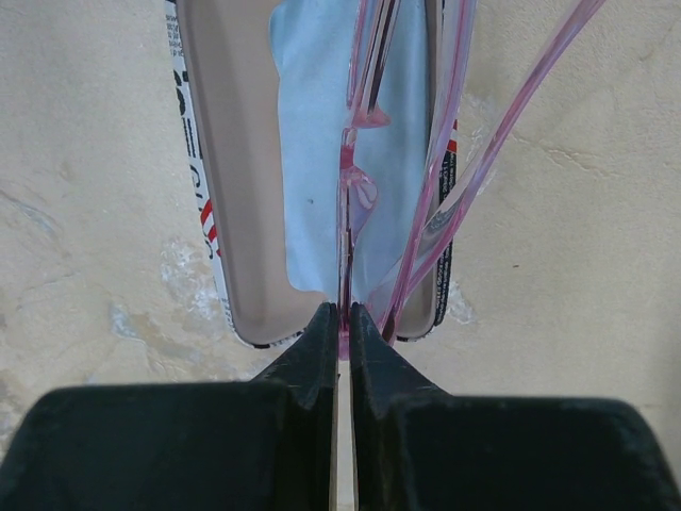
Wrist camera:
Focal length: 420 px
How far from the camera would you say the point at 645,287 is? Use a full sentence.
Answer:
The point at 645,287 is at a depth of 22.9 cm.
distance camera the point at 530,167
Use a full sentence.
Answer:
The point at 530,167 lies at roughly 20.4 cm from the camera.
Taking depth into account, what's the distance between the point at 585,39 and the point at 629,246? Use a full sentence.
Answer:
The direct distance between the point at 585,39 and the point at 629,246 works out to 10.7 cm.
I'd like the distance from the camera to the point at 145,236. Use a full sentence.
Answer:
From the lens, the point at 145,236 is about 21.4 cm away.
The point at 461,371 or the point at 585,39, which one's closer? Use a full sentence.
Answer:
Checking the point at 585,39 against the point at 461,371, the one with less depth is the point at 585,39.
What is the distance between the camera and the point at 576,315? Use a full sentence.
Answer:
As far as I can tell, the point at 576,315 is 23.5 cm from the camera.
